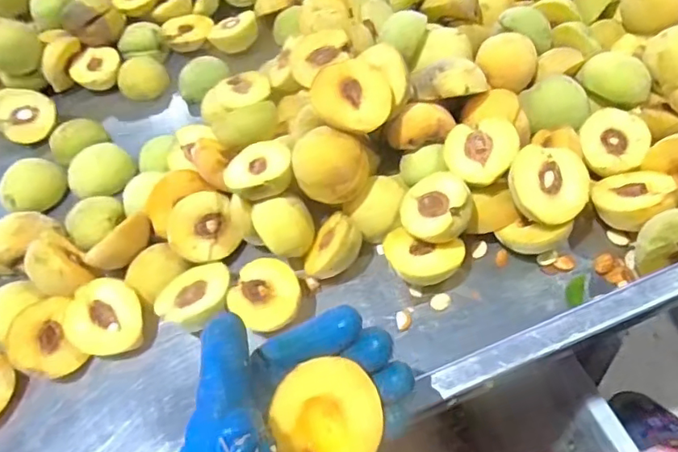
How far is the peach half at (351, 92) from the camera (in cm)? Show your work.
Edge pixels: (309, 97), (393, 97)
True span ≈ 6.7 cm
Span in pixels = 393 - 309 = 84 px
Focal length ≈ 540 px
Depth = focal length × true span / span in pixels = 540 × 6.7 / 84 = 43.1 cm
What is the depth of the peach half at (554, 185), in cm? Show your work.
Edge pixels: (508, 183), (590, 183)
True span ≈ 6.2 cm
Span in pixels = 590 - 508 = 82 px
Depth = focal length × true span / span in pixels = 540 × 6.2 / 82 = 40.8 cm
